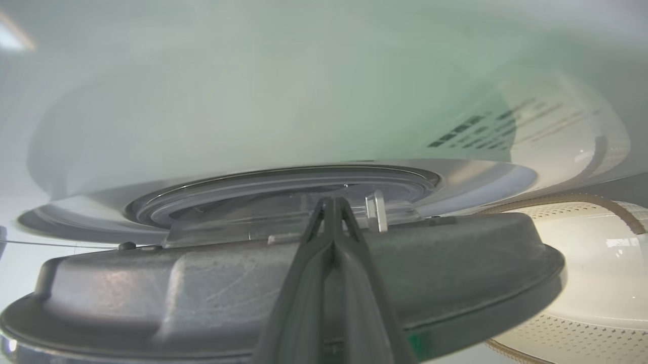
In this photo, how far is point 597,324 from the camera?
36.3cm

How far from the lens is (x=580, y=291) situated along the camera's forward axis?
0.389m

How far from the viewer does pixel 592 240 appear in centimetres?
34.6

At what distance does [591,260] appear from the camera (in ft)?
1.211

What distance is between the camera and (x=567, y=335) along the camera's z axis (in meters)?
0.388
